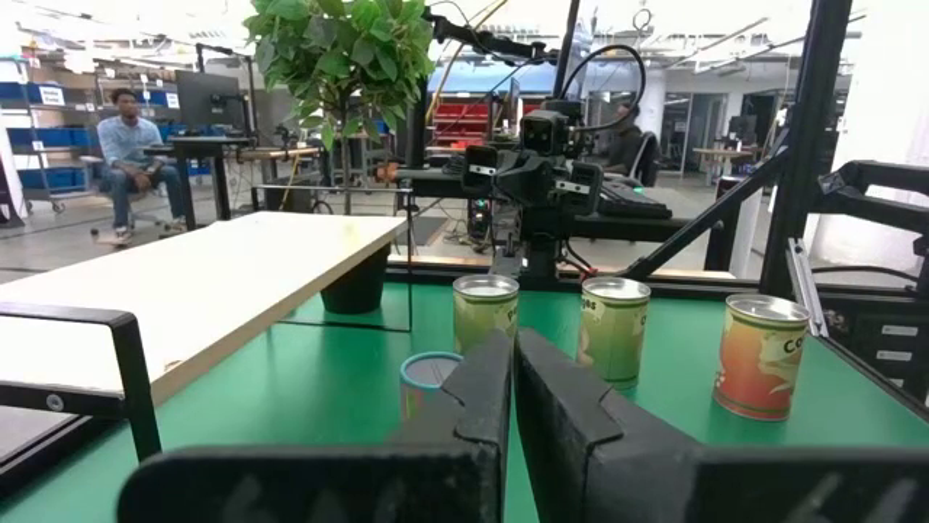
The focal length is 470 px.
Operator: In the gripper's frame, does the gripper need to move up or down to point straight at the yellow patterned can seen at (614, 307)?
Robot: down
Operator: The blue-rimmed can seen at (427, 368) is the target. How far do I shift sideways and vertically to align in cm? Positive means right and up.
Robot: -4.5, -15.5
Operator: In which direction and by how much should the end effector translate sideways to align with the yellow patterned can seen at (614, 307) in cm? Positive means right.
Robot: 12.9
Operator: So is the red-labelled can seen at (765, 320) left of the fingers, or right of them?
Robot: right
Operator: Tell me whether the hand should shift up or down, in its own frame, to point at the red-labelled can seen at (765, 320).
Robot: down
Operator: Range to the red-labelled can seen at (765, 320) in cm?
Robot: 40.1
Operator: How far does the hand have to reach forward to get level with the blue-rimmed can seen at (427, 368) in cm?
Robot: 23.7
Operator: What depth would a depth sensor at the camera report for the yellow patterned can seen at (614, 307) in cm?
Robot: 45.2
